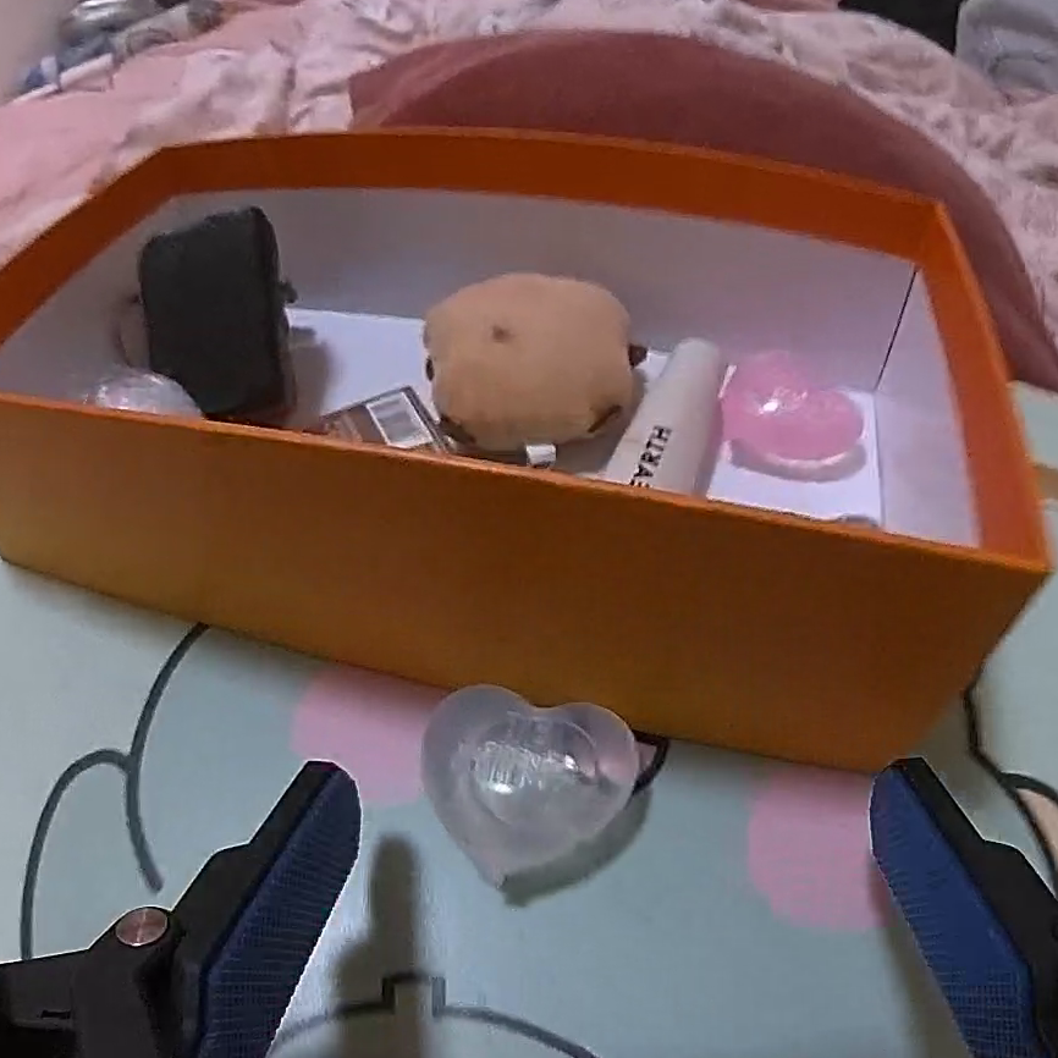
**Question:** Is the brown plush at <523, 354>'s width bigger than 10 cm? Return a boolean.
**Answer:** false

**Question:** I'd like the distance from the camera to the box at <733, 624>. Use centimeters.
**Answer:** 10.6 cm

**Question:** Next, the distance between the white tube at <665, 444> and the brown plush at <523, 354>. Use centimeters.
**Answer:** 3.9 cm

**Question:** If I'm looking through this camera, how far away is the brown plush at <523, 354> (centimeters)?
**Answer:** 17.0 cm

